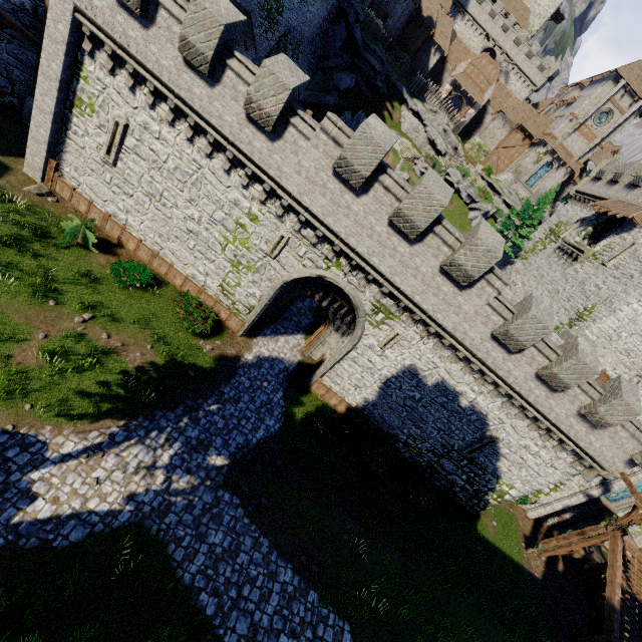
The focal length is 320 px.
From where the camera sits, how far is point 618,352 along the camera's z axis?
2161 centimetres

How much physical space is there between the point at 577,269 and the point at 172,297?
1209 inches

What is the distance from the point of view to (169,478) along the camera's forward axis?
38.1 ft

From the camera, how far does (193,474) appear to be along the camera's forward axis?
1222cm

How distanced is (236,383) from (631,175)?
37147 millimetres

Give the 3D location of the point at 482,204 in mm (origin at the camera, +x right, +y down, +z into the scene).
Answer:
(20658, -14995, 41188)

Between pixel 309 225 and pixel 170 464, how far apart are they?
37.1 feet

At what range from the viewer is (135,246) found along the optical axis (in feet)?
56.2

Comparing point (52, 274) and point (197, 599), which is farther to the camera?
point (52, 274)

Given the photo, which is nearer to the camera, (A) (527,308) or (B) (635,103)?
(A) (527,308)

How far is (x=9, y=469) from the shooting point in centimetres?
923

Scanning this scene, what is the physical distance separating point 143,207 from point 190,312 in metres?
5.82

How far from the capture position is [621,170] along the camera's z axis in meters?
29.0

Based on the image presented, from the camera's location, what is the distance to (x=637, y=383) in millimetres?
21609

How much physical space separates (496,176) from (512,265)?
2133 centimetres

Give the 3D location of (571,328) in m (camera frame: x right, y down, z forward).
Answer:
(17.88, 0.54, 22.94)

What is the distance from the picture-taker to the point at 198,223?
627 inches

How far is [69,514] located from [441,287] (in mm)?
15328

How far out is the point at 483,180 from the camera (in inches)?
1837

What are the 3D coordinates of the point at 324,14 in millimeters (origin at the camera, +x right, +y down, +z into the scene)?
(322, -28089, 29422)

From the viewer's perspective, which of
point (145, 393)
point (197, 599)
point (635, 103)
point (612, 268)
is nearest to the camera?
point (197, 599)

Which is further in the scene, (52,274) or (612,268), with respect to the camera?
(612,268)

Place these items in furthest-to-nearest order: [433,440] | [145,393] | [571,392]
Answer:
[433,440], [571,392], [145,393]
